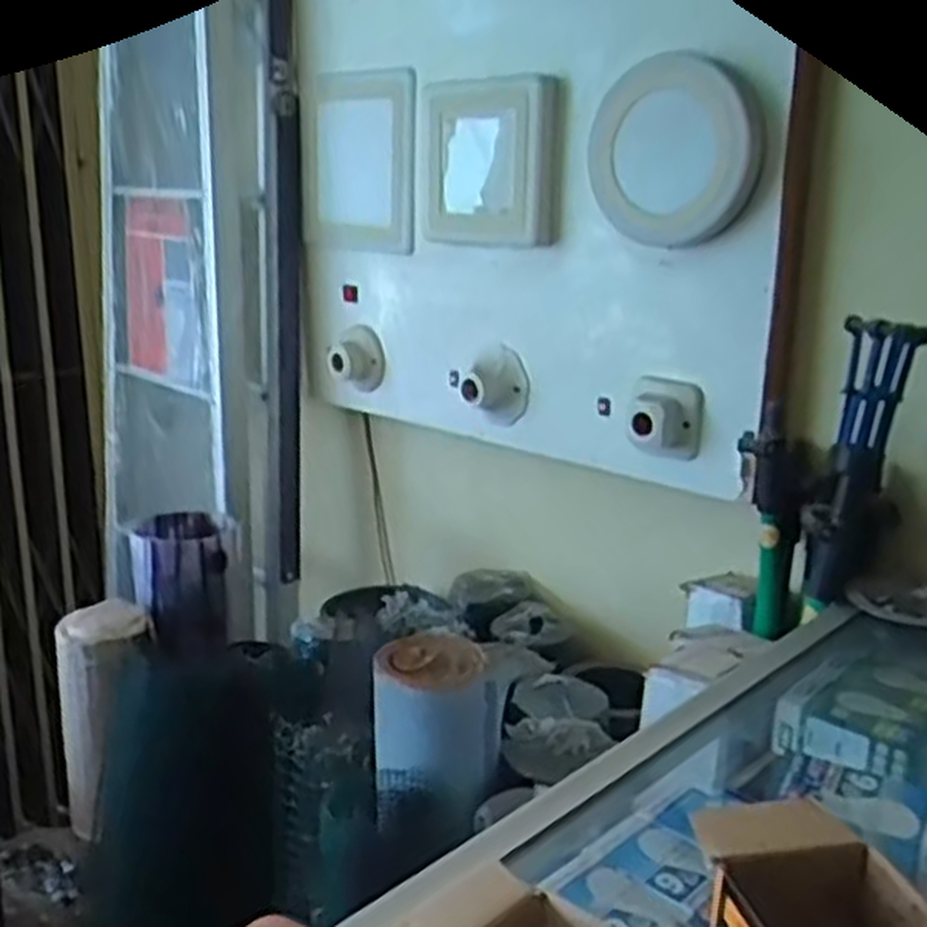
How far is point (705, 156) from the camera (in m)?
1.11
